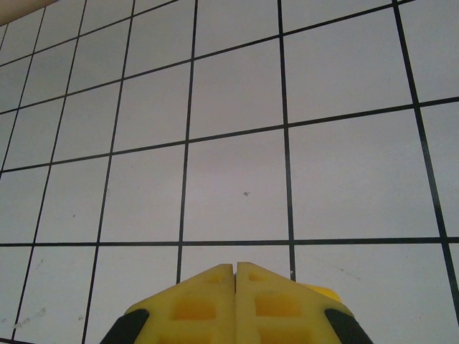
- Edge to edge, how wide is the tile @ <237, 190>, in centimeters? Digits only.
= 9
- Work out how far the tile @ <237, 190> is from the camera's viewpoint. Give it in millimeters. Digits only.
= 250
